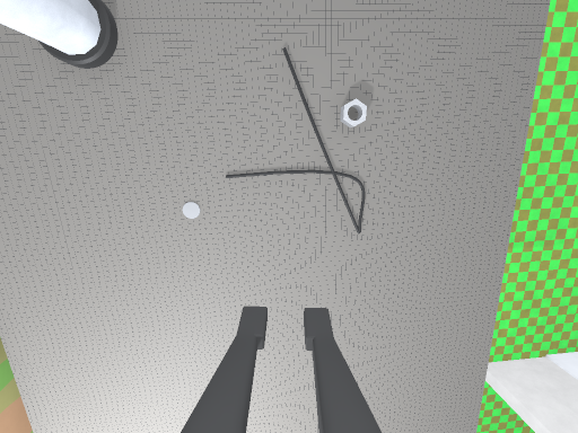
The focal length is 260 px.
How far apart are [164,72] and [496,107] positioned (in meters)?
0.482

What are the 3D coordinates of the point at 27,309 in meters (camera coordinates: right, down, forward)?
(-0.408, 0.145, 0.409)

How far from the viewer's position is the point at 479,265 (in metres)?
0.458

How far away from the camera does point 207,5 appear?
1.100 feet

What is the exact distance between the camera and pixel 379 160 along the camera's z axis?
0.401m

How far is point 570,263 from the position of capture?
141.3cm

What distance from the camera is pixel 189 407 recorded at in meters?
0.477

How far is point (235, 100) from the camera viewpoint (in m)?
0.364

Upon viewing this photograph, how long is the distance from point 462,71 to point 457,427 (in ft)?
2.223

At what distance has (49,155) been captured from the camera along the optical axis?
361mm

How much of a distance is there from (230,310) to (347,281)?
0.201 meters

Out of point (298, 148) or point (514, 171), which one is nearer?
point (298, 148)

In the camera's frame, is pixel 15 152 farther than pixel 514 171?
No

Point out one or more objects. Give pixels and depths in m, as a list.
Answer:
- coin (191, 210): 0.392 m
- nut (360, 113): 0.372 m

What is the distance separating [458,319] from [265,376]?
36.8cm

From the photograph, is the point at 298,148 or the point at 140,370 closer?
the point at 298,148

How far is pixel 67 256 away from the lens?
0.395 meters

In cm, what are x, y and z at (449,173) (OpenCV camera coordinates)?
(25.4, -6.9, 41.4)
